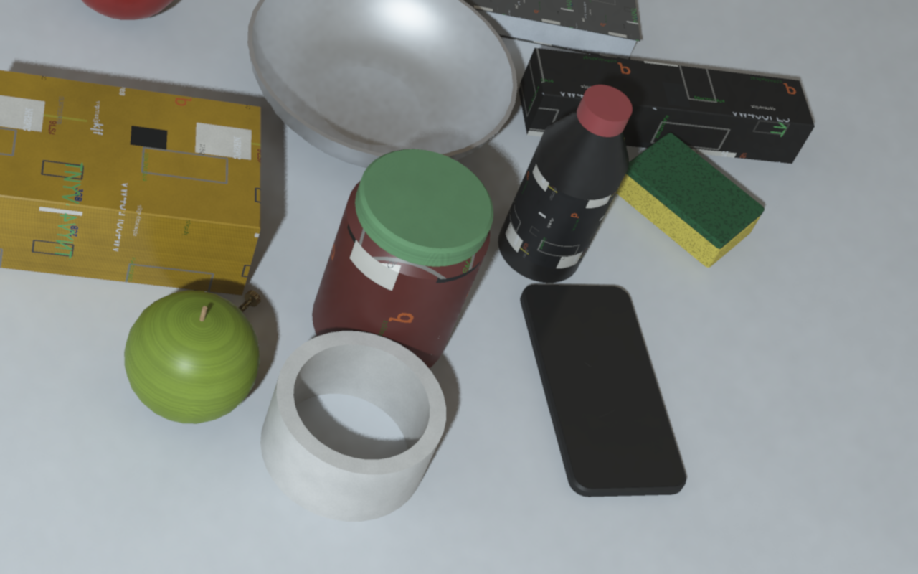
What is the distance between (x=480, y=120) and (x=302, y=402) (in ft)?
0.839

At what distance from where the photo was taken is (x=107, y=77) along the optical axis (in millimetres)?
1094

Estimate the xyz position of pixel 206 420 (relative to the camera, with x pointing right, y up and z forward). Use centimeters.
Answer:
(-13.7, -7.2, 92.4)

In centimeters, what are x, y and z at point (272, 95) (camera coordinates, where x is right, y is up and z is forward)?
(-11.5, 11.8, 105.4)

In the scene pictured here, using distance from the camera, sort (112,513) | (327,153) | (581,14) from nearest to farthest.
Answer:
(112,513) < (327,153) < (581,14)

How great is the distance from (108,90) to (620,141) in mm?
303

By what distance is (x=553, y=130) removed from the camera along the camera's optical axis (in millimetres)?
1023

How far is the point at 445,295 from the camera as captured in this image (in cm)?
94.2

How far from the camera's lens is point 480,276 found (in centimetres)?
107.3

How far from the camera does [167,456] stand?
0.929 metres

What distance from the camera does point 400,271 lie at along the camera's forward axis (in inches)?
36.27

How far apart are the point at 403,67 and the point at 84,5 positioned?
0.710 ft

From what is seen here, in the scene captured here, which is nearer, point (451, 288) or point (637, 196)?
point (451, 288)

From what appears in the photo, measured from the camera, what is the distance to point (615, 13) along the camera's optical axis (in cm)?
124.0

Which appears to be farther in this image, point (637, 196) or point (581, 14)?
point (581, 14)

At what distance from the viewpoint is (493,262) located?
108.3 centimetres

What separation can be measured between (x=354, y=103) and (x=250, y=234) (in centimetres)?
19.5

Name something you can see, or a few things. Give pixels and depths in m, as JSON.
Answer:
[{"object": "bowl", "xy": [382, 74], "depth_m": 1.159}]
